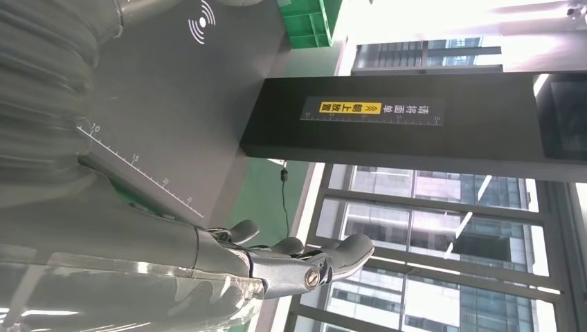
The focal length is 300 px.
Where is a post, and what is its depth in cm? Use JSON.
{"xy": [394, 118], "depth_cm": 45.0}
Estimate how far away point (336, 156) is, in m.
0.460
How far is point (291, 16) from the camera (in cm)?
64.1
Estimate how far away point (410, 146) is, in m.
0.415
